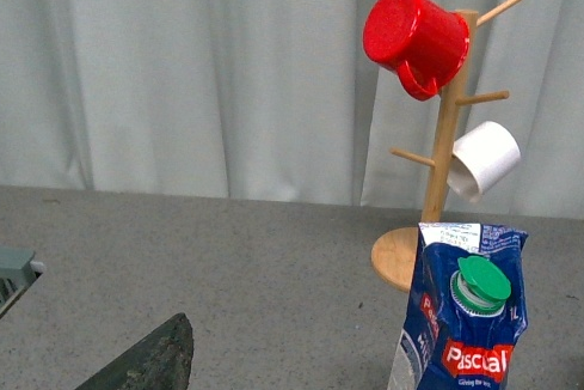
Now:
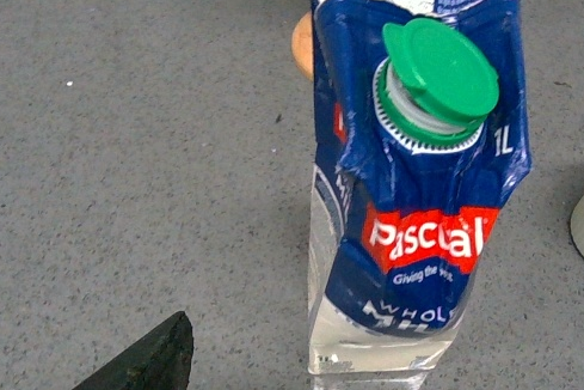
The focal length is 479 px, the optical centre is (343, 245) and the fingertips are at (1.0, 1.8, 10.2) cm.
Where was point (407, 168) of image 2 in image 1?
[466, 323]
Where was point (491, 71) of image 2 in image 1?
[507, 280]
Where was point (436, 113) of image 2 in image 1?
[481, 296]
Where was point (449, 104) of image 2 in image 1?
[488, 293]
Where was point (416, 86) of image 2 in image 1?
[472, 284]
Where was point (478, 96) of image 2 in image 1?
[501, 290]
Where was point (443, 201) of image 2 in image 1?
[485, 342]
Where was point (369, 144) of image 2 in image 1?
[449, 308]
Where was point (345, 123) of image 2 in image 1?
[438, 299]
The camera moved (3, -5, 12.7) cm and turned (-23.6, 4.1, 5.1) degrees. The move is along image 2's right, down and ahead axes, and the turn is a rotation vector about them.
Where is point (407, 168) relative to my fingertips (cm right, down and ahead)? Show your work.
Same point in image 1: (466, 323)
Lens distortion: small
Without the rotation = (466, 323) rotated by (23.6, -4.1, -5.1) degrees = (430, 113)
Shift in y = 113 − 168 = -55 px
Pixels from centre = 113 − 245 = -132 px
Depth = (focal length × move down − pixels from centre × move ahead) / shift = (479 × (-5) − (-132) × 12.7) / (-55) = (-2395 − (-1676.4)) / (-55) = -718.6 / (-55) = 13.1 cm
Right of the camera = (x − centre x) × depth / focal length = (407 − 343) × 13.1 / 479 = 1.8 cm
Down from the camera = (y − centre y) × depth / focal length = (168 − 245) × 13.1 / 479 = -2.1 cm
From the fingertips = (right, down, depth) − fingertips = (1.8, -2.1, 13.1) − (1.0, 1.8, 10.2) = (0.8, -3.9, 2.9) cm
Between the fingers? no
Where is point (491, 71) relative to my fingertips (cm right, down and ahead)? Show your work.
Same point in image 1: (507, 280)
Lens distortion: small, but there's too little parallax to triangulate reliably
Depth ≈ 12.2 cm
Right of the camera = (x − centre x) × depth / focal length = (491 − 343) × 12.2 / 479 = 3.8 cm
Down from the camera = (y − centre y) × depth / focal length = (71 − 245) × 12.2 / 479 = -4.4 cm
From the fingertips = (right, down, depth) − fingertips = (3.8, -4.4, 12.2) − (1.0, 1.8, 10.2) = (2.8, -6.2, 2.0) cm
Between the fingers? no
